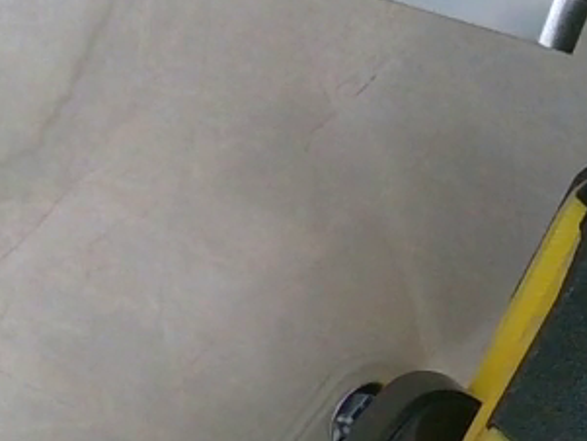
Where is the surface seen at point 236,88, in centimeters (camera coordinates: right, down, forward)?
(-1.6, -3.7, 22.0)

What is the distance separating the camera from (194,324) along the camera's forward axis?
0.676 feet

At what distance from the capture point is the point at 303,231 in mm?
218

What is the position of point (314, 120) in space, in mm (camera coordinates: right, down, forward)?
(6, -28, 224)

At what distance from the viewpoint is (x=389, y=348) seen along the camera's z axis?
0.218 metres

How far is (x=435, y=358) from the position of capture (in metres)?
0.220

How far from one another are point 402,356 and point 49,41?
0.131 m

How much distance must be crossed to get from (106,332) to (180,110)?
6.5cm

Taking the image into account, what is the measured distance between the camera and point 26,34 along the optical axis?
0.209 m

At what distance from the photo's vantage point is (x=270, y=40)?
0.225 m

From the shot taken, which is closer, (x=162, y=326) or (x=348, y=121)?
(x=162, y=326)

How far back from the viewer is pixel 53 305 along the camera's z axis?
19.9 centimetres

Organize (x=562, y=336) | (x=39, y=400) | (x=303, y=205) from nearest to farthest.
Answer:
1. (x=562, y=336)
2. (x=39, y=400)
3. (x=303, y=205)

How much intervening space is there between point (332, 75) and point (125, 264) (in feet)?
0.267

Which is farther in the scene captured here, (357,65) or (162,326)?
(357,65)

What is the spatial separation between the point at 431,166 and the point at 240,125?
0.058 m

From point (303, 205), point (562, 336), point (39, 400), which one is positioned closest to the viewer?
point (562, 336)

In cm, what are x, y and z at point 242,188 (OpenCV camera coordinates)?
(-1.4, -0.9, 21.6)

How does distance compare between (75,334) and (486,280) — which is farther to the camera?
(486,280)

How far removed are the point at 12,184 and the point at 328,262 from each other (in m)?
0.088

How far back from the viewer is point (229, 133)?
0.714ft

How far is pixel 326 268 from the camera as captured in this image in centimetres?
21.7

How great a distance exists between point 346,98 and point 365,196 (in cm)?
2.9
